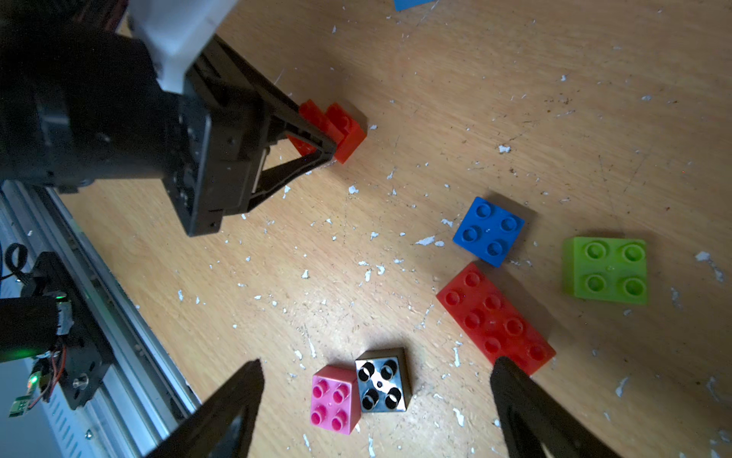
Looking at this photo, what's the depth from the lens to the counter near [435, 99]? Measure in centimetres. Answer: 20.3 centimetres.
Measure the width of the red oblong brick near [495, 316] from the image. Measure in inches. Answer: 1.2 inches.
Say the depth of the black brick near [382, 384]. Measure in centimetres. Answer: 16.9 centimetres.
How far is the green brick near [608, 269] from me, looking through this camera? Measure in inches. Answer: 5.4 inches.
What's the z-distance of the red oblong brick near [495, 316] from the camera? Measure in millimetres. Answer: 152 millimetres.
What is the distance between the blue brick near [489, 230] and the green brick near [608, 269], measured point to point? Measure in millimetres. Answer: 61 millimetres.
